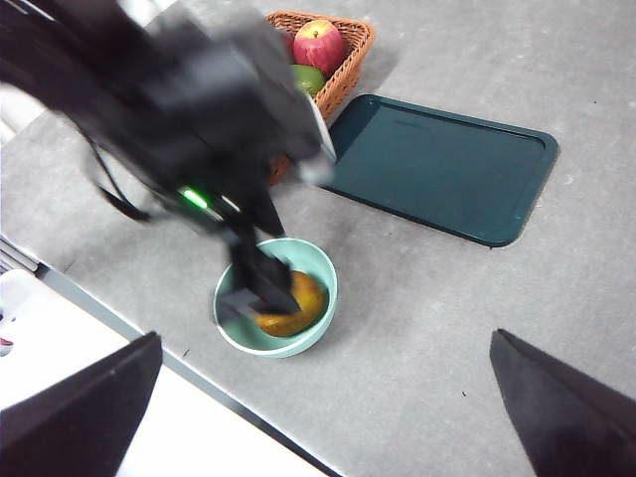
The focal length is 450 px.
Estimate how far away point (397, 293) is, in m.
0.450
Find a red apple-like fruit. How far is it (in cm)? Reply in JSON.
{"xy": [319, 44], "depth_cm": 58.8}
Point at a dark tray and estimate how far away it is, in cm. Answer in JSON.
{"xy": [464, 176], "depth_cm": 50.7}
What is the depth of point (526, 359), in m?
0.102
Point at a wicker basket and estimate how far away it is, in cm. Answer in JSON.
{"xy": [359, 34], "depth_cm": 60.8}
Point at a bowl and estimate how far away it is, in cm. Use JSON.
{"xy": [239, 330], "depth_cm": 42.2}
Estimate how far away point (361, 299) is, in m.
0.454
